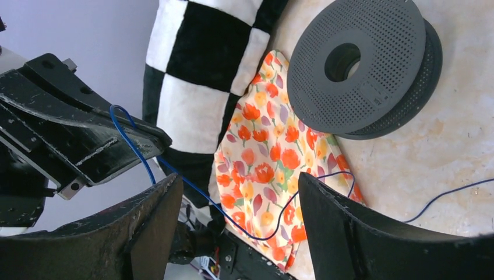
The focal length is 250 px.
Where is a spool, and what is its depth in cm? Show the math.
Position in the image: (364, 71)
Opposite edges: (289, 69), (440, 69)
Span in pixels = 440 - 289 = 151 px
Real span ≈ 20.4 cm
Depth = focal length · real span / span in pixels = 250 · 20.4 / 151 = 33.8 cm
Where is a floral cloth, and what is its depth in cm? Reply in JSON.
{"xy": [271, 149], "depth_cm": 51.0}
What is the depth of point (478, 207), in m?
0.266
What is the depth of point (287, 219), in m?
0.441
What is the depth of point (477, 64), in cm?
28.3
